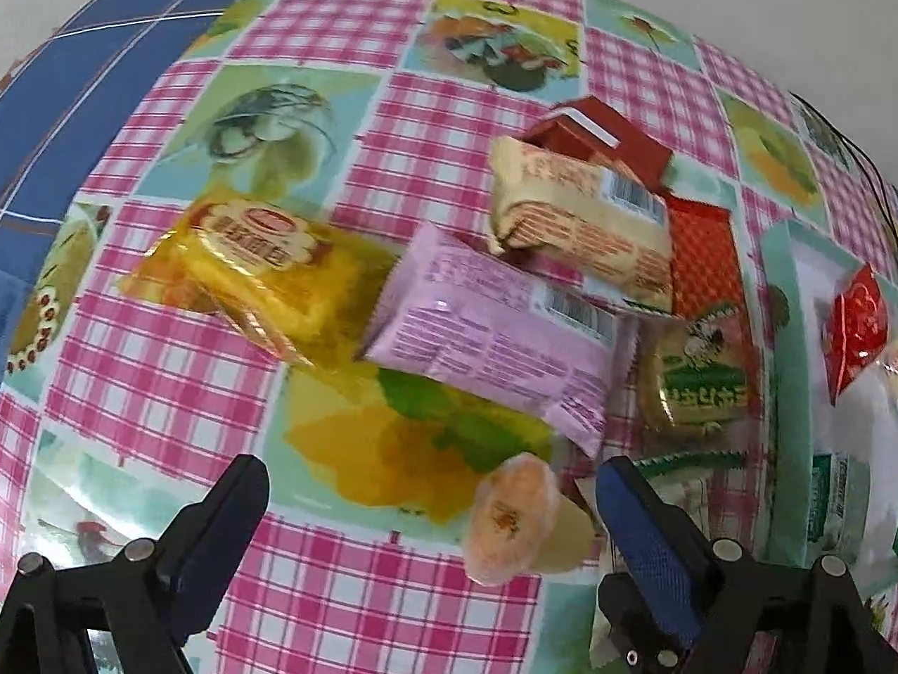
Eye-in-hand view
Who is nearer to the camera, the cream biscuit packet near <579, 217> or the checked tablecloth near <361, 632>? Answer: The checked tablecloth
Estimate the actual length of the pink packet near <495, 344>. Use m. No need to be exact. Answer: 0.09 m
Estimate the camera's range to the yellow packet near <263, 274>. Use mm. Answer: 132 mm
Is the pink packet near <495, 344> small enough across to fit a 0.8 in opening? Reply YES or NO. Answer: NO
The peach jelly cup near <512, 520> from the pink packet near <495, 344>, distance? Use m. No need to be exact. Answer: 0.06 m
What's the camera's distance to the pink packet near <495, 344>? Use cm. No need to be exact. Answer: 14 cm
